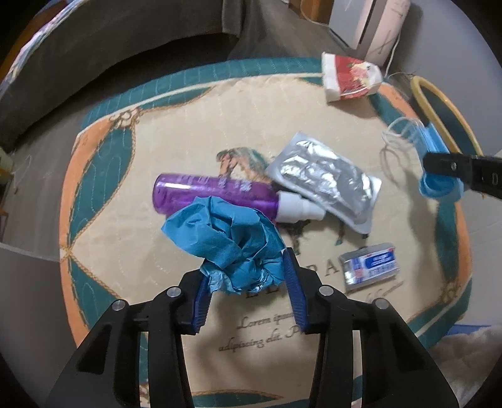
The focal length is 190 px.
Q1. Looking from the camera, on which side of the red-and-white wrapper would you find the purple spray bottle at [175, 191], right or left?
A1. left

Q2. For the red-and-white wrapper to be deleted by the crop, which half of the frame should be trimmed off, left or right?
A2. right

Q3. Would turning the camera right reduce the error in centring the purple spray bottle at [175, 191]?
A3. no

